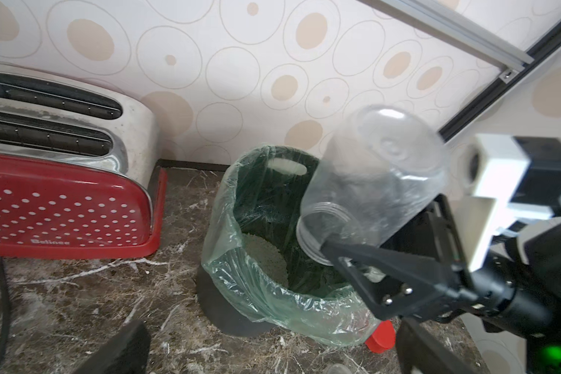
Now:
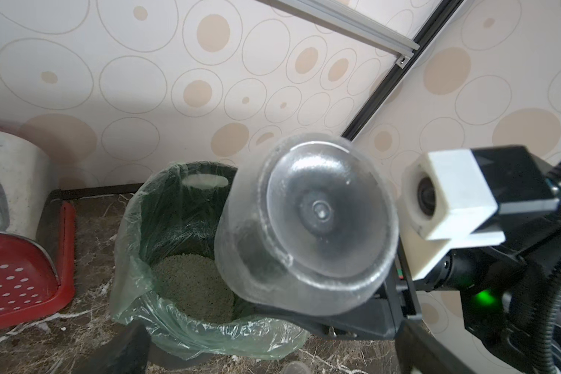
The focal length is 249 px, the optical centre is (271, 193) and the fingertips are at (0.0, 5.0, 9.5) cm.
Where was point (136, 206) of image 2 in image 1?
[234, 174]
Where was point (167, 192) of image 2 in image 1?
[254, 169]
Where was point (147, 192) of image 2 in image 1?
[243, 164]
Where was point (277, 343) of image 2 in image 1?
[343, 329]
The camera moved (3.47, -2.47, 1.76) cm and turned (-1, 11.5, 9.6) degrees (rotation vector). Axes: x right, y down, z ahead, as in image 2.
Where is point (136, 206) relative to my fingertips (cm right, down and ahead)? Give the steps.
Match in image 1: (234, 174)
Lens distortion: small
With the camera's turn undone = (234, 174) rotated by (1, -11.5, -9.6) degrees = (178, 180)
Shift in x = 178 - 136 = 42 px
Pixels from centre = 178 - 271 = -93 px
Depth = (focal length · move right - pixels from centre · move ahead) / shift = (249 · 3.47 - (-93) · 1.76) / 42 = (864.03 - (-163.68)) / 42 = 1027.71 / 42 = 24.5 cm
Right of the camera = (x - centre x) · depth / focal length = (136 - 271) · 24.5 / 249 = -13.3 cm
Down from the camera = (y - centre y) · depth / focal length = (206 - 193) · 24.5 / 249 = 1.3 cm
From the fingertips = (right, down, depth) - fingertips = (-13.3, 1.3, 24.5) - (0.0, 5.0, 9.5) = (-13.3, -3.7, 15.0) cm
Would closing now pinch that exact spot? no
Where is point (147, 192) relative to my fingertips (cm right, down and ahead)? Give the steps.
Match in image 1: (243, 164)
Lens distortion: small
With the camera's turn undone = (243, 164) rotated by (1, -11.5, -9.6) degrees = (185, 168)
Shift in x = 185 - 147 = 38 px
Pixels from centre = 185 - 271 = -86 px
Depth = (focal length · move right - pixels from centre · move ahead) / shift = (249 · 3.47 - (-86) · 1.76) / 38 = (864.03 - (-151.36)) / 38 = 1015.39 / 38 = 26.7 cm
Right of the camera = (x - centre x) · depth / focal length = (147 - 271) · 26.7 / 249 = -13.3 cm
Down from the camera = (y - centre y) · depth / focal length = (192 - 193) · 26.7 / 249 = -0.1 cm
From the fingertips = (right, down, depth) - fingertips = (-13.3, -0.1, 26.7) - (0.0, 5.0, 9.5) = (-13.3, -5.1, 17.2) cm
Would closing now pinch that exact spot? no
